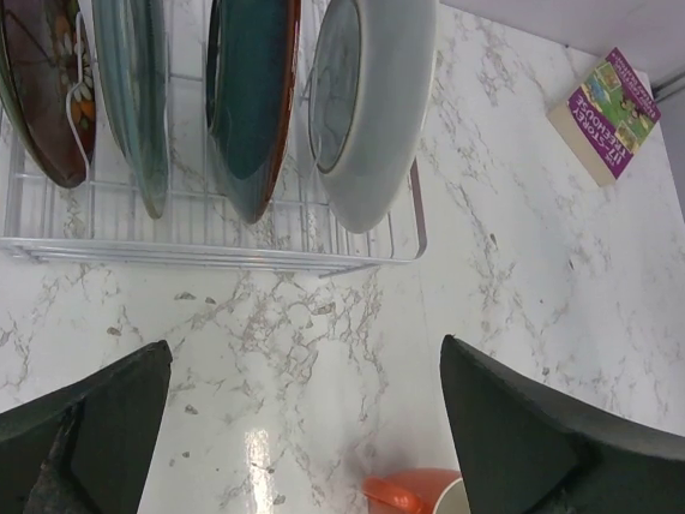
<question>Teleop check — nudging the hand 100 millimetres forward, would it still be short of the teal plate at [128, 27]?
Options: Yes | No</question>
<answer>Yes</answer>
<question>Horizontally speaking, is the teal plate at [128, 27] right of the tool tip?
Options: No | Yes</question>
<answer>No</answer>
